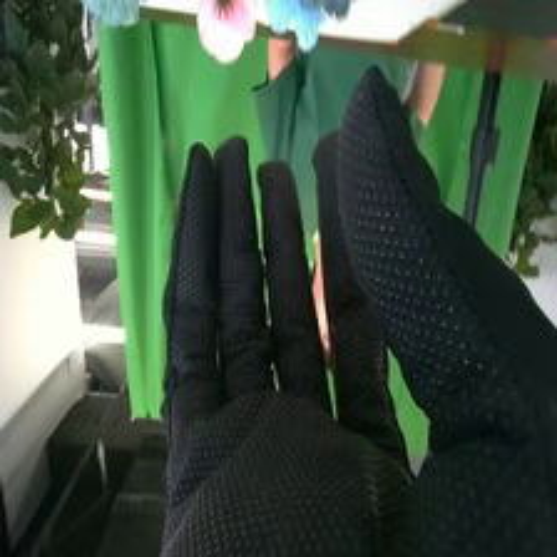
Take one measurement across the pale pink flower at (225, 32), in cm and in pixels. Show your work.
Real span ≈ 4.4 cm
Edge pixels: (200, 32), (254, 32)
Span in the image = 254 − 200 = 54 px
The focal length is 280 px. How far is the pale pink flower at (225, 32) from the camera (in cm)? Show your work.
Distance from the camera = focal length × real span ÷ span in the image = 280 × 4.4 ÷ 54 = 22.8 cm
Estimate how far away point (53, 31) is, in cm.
226.9
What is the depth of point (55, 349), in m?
3.009
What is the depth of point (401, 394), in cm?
149.2
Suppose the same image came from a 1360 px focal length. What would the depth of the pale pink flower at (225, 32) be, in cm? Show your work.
Distance from the camera = focal length × real span ÷ span in the image = 1360 × 4.4 ÷ 54 = 110.8 cm
